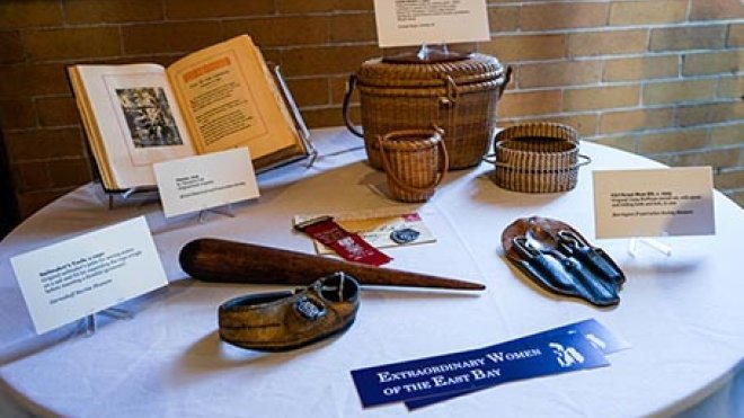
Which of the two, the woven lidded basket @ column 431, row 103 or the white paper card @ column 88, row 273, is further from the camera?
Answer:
The woven lidded basket
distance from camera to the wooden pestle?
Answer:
1.31 meters
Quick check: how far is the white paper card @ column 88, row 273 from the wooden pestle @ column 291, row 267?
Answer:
0.25 meters
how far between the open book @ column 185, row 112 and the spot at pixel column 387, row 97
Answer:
0.32 meters
